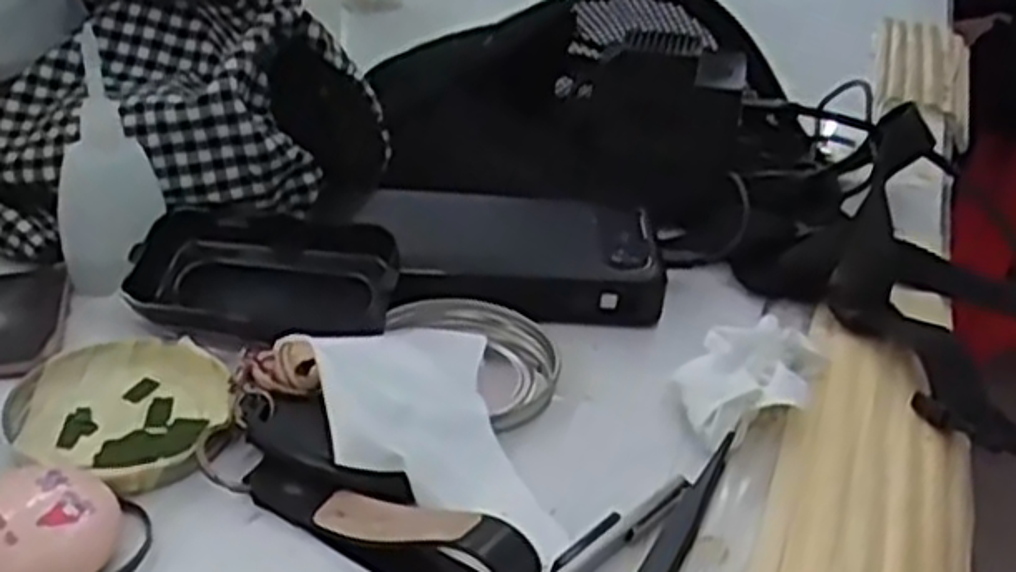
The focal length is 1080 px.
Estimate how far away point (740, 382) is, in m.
0.408
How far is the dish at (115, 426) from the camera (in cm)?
39.5
